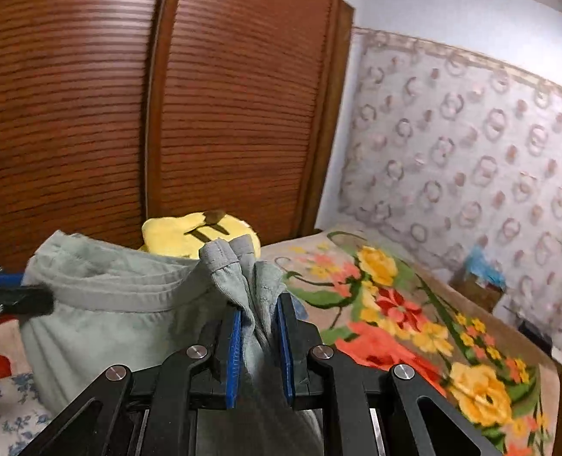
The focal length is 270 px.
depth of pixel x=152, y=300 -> roughly 150 millimetres
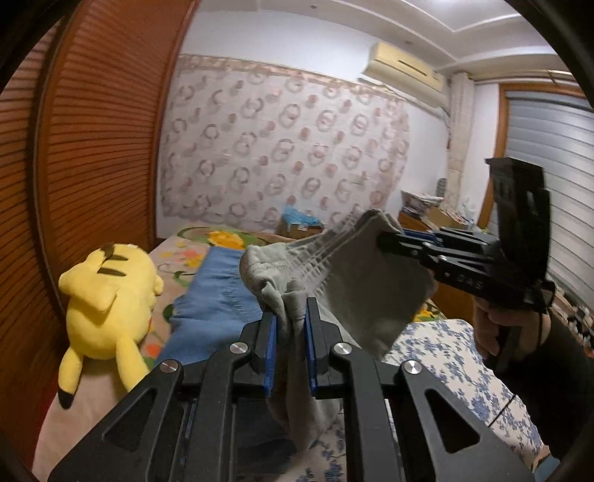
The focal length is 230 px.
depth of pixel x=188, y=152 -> roughly 1644 millimetres
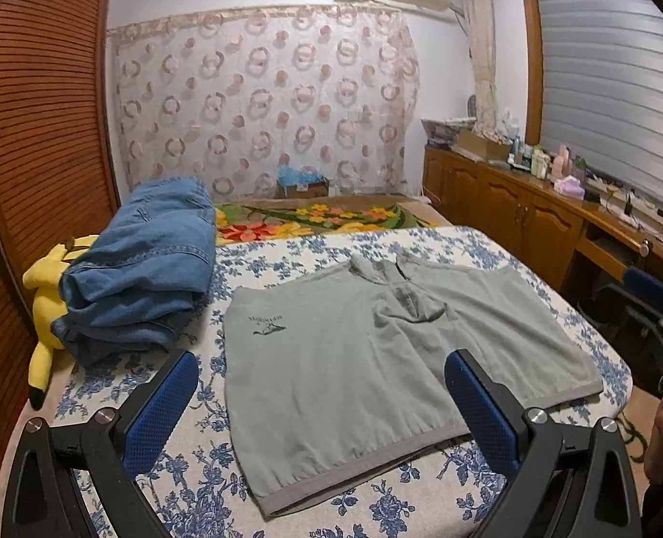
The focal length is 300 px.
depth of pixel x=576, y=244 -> roughly 985 millimetres
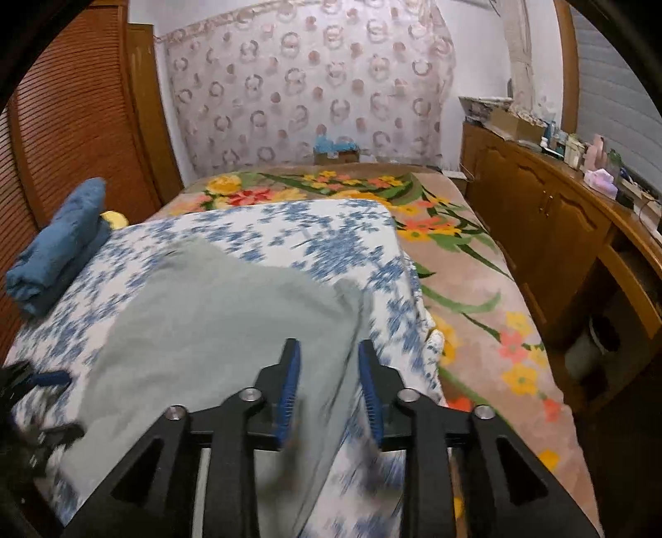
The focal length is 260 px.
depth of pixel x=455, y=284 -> roughly 638 millimetres
